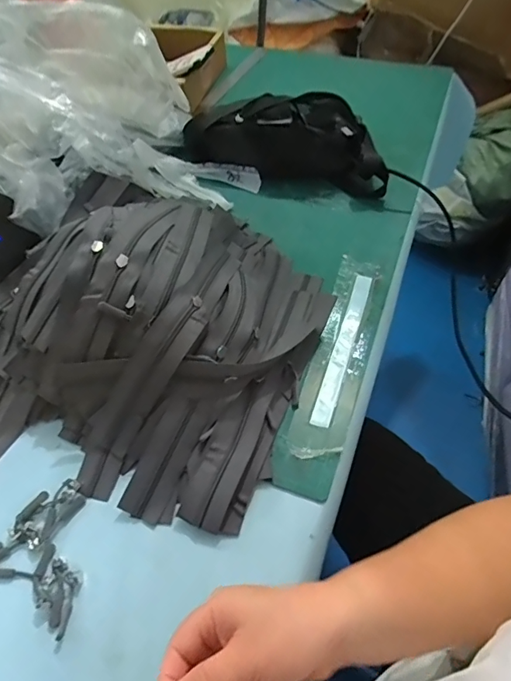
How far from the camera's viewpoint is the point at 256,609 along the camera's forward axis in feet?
0.95

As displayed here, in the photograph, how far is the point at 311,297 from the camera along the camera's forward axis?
0.54m

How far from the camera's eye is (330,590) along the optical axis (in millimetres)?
301

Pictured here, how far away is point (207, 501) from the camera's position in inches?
15.53

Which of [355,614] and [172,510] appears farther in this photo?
[172,510]

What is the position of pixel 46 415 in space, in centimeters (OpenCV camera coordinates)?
(-21.6, 7.8, 46.9)

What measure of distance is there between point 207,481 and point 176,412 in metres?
0.07

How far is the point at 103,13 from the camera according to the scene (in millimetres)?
528

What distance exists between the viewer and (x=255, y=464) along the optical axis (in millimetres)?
420

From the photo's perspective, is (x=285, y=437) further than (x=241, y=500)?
Yes

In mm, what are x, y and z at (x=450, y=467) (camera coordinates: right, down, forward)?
(504, 329, 1170)

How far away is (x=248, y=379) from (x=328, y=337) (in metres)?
0.11

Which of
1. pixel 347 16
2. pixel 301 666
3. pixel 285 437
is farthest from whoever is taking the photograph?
pixel 347 16

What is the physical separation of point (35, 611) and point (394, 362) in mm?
1051

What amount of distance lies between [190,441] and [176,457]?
0.02 meters

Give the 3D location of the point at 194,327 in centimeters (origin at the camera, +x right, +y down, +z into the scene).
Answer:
(-5.7, -1.2, 42.3)

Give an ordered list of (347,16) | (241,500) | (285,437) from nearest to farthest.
1. (241,500)
2. (285,437)
3. (347,16)

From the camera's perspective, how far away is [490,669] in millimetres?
242

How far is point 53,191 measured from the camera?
1.893 feet

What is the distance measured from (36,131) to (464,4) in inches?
45.41

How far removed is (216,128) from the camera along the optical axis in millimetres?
683

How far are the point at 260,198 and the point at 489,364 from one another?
3.160 feet
